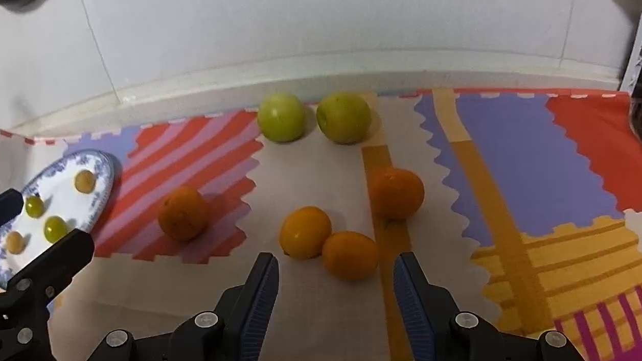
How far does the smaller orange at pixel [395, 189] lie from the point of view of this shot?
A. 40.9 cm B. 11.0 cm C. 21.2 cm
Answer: C
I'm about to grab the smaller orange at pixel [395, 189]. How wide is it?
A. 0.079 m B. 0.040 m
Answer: B
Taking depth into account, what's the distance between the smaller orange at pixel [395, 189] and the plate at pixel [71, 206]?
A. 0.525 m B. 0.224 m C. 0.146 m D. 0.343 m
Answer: D
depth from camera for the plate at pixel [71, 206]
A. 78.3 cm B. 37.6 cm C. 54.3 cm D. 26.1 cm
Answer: D
